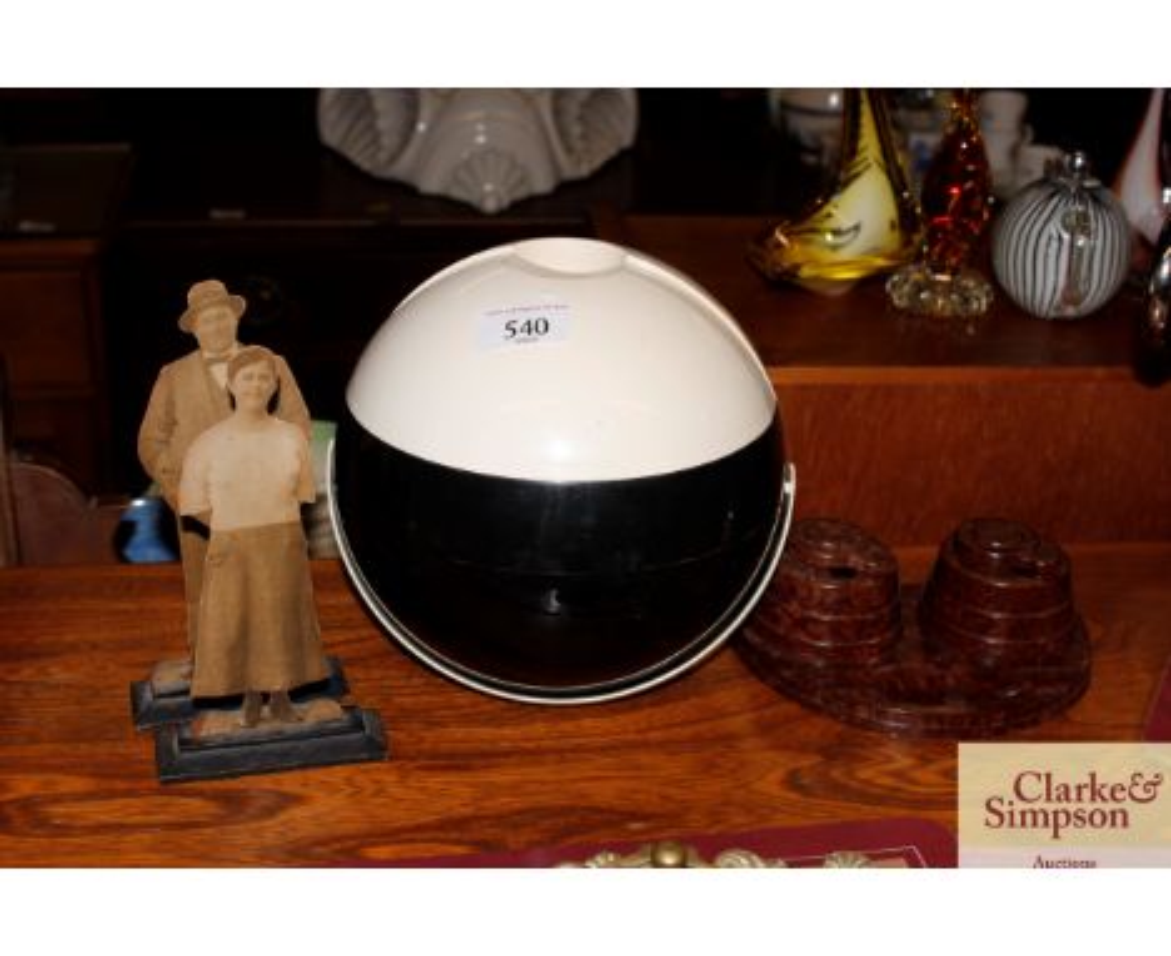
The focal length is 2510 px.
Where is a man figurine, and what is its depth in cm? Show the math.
Position in the image: (198, 411)
Opposite edges: (188, 646), (218, 281)
Apparent size = sqrt((218 - 188)**2 + (646 - 281)**2) = 366 px
True size ~ 20.1 cm
Depth = focal length * true size / apparent size = 2510 * 20.1 / 366 = 137.8 cm
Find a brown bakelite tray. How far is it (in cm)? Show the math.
Position in the image: (922, 631)
Opposite edges: (746, 624), (1087, 639)
Apparent size = sqrt((1087 - 746)**2 + (639 - 624)**2) = 341 px
True size ~ 20.5 cm
Depth = focal length * true size / apparent size = 2510 * 20.5 / 341 = 150.9 cm
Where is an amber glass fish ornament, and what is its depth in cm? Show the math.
Position in the image: (952, 223)
Opposite edges: (937, 314), (972, 91)
Apparent size = sqrt((972 - 937)**2 + (314 - 91)**2) = 226 px
True size ~ 16.0 cm
Depth = focal length * true size / apparent size = 2510 * 16.0 / 226 = 177.7 cm
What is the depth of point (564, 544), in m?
1.350
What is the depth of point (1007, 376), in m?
1.687
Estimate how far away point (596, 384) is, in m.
1.354
